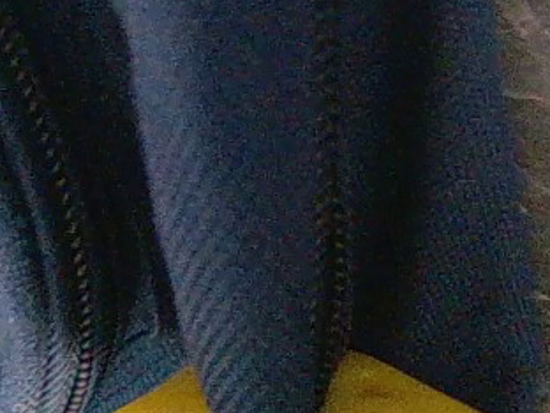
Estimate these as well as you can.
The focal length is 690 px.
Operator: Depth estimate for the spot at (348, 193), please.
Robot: 82 mm
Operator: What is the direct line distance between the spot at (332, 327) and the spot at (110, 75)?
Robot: 44 mm
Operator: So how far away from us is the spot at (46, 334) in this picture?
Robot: 103 mm
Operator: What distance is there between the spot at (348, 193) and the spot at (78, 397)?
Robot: 56 mm
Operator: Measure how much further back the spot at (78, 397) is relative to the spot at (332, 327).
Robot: 24 mm
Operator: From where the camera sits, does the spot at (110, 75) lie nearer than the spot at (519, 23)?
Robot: No
